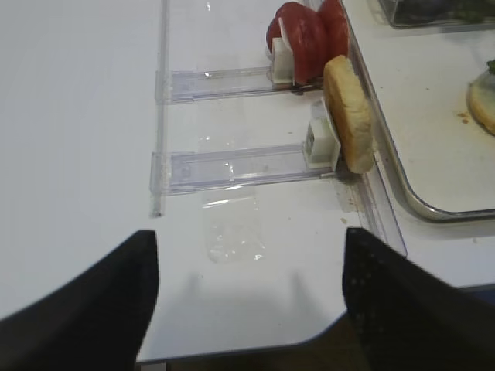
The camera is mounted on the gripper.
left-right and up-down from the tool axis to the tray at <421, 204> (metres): 0.13 right / 0.06 down
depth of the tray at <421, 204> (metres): 0.28
